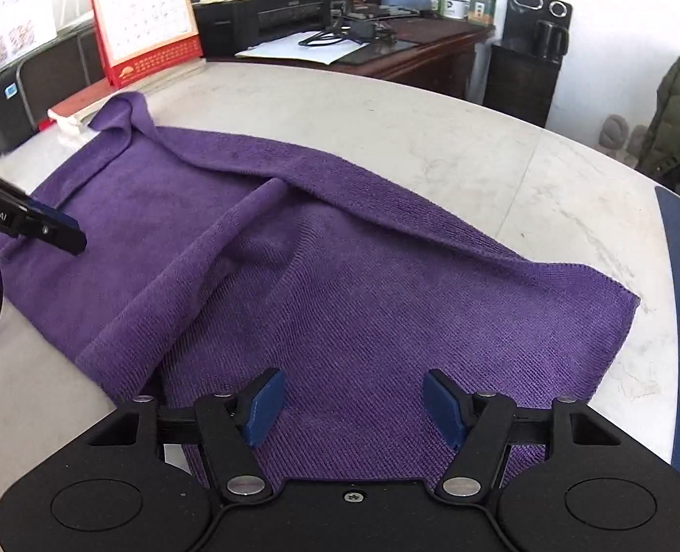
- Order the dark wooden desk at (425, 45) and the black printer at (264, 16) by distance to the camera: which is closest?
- the black printer
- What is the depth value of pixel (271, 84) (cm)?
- around 44.8 centimetres
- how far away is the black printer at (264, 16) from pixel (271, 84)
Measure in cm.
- around 39.5 centimetres
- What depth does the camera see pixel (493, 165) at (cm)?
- around 30.1 centimetres
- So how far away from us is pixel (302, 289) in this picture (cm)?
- around 19.4 centimetres
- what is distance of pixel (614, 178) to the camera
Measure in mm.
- around 306 millimetres
